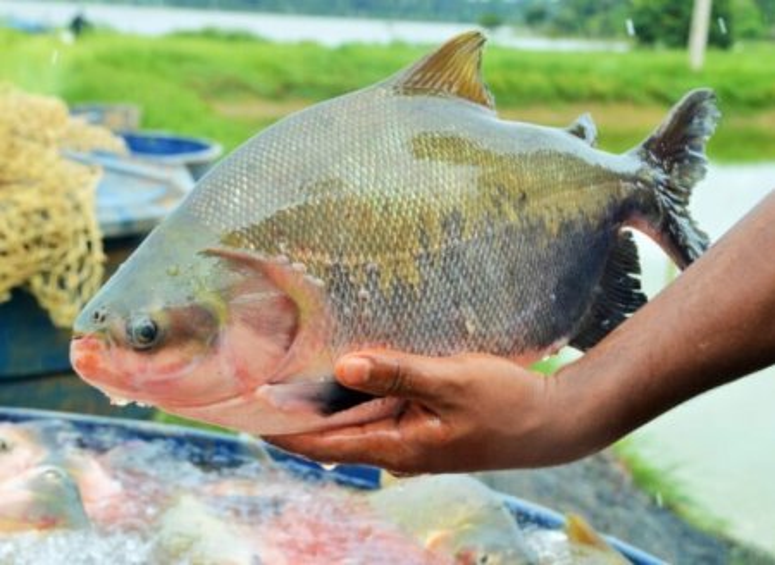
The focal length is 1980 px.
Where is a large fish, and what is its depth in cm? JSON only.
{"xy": [388, 250], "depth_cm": 113.2}
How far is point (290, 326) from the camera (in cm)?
110.6
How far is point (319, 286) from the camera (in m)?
1.110
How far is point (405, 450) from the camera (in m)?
1.167
